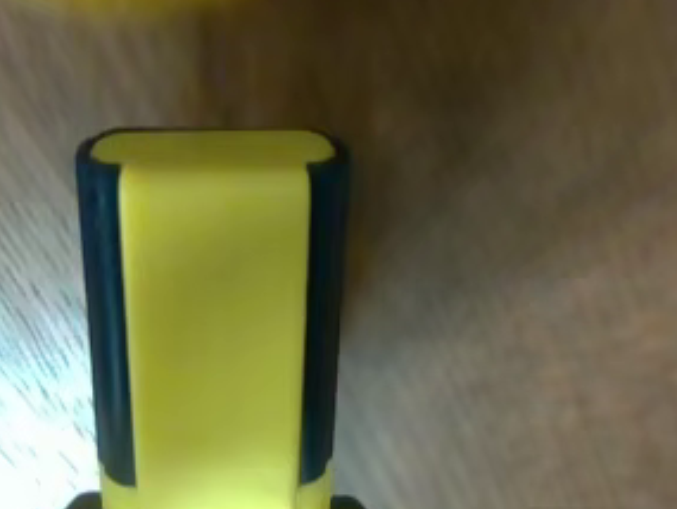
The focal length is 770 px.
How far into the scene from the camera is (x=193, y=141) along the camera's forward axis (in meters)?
0.073

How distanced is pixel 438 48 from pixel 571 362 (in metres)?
0.050

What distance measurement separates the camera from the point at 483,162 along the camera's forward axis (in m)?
0.100

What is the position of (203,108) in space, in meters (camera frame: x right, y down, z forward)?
(-0.016, -0.018, 0.091)

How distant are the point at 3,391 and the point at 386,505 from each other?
0.200ft

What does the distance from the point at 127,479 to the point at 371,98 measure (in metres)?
0.052

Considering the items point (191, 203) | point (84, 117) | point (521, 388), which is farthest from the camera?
point (521, 388)

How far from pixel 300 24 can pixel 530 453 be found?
0.073 m

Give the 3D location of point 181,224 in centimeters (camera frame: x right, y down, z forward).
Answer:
(-1.4, -0.3, 6.7)

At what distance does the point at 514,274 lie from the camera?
108mm

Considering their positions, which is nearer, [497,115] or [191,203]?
[191,203]

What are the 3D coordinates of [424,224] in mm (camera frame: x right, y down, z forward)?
(11, -4, 102)

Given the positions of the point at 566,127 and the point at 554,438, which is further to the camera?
the point at 554,438

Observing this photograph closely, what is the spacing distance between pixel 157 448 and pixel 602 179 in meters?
0.065

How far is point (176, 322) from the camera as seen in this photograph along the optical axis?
0.070 metres

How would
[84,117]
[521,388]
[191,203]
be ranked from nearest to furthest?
[191,203]
[84,117]
[521,388]

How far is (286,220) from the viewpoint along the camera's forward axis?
69mm

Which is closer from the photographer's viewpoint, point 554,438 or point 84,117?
point 84,117

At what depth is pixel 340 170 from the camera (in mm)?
71

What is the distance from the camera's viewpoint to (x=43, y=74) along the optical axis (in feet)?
0.284

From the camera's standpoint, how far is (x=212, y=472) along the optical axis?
0.076 metres

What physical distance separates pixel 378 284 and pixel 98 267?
0.150 ft

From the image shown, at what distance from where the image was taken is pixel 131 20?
0.085m
